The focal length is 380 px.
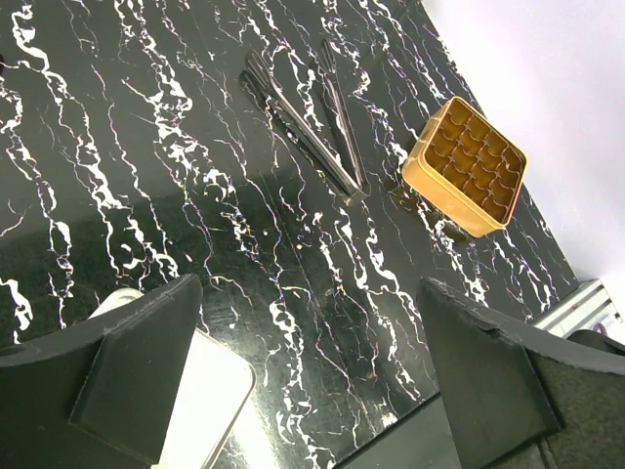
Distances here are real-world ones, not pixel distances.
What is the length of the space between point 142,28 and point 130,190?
9.80 inches

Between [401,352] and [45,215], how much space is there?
46.4 centimetres

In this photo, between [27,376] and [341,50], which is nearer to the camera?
[27,376]

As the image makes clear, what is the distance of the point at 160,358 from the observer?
0.367ft

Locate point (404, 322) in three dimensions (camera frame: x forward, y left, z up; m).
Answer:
(0.539, -0.129, -0.120)

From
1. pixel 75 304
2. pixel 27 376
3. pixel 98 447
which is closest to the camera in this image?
pixel 27 376

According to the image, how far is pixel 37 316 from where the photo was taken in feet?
1.24

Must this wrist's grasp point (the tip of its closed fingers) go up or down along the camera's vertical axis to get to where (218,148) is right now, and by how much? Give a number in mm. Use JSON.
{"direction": "up", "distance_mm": 141}

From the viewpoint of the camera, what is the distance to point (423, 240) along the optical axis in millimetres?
599

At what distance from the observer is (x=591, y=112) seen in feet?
2.17

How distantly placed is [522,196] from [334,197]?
0.41 m

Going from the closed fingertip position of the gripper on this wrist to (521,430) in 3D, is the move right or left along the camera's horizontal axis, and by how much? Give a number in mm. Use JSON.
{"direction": "right", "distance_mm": 45}

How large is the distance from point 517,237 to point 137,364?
722 millimetres

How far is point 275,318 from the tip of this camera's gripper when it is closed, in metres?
0.33

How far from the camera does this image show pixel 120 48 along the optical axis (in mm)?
505

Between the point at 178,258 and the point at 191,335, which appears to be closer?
the point at 191,335

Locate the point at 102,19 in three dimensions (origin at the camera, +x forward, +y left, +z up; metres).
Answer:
(0.508, 0.286, 0.296)

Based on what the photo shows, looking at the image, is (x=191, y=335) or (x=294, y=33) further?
(x=294, y=33)

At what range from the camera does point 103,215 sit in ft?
1.41

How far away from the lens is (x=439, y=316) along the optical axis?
127mm

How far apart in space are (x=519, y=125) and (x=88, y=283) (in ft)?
2.62

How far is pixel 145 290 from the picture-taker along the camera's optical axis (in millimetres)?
423

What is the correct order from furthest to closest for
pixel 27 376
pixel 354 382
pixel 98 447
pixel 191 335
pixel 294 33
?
pixel 294 33 > pixel 354 382 > pixel 191 335 > pixel 98 447 > pixel 27 376

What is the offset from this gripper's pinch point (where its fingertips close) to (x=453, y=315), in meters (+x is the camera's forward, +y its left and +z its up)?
(-0.035, -0.044, -0.004)

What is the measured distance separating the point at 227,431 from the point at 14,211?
32.5 cm

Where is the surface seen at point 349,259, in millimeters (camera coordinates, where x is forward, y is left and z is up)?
(536, -49, -30)

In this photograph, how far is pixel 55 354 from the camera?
0.232 ft
